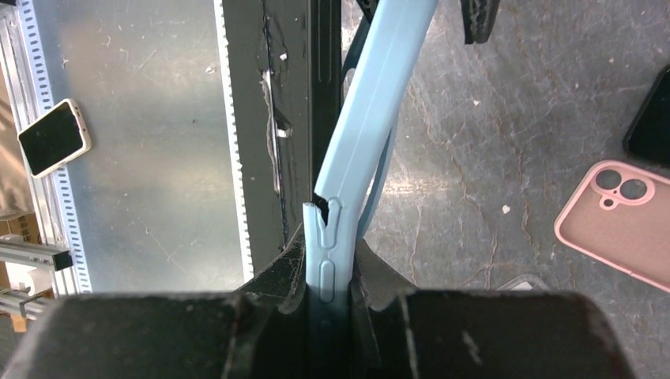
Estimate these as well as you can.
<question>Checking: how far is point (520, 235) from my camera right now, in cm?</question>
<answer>30.3cm.</answer>
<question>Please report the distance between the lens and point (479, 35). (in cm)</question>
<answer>8.3cm.</answer>
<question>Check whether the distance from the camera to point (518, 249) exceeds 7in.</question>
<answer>Yes.</answer>
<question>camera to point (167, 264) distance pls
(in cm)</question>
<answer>49.7cm.</answer>
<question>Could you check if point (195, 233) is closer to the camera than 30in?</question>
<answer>Yes.</answer>
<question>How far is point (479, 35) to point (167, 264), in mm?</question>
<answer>521mm.</answer>
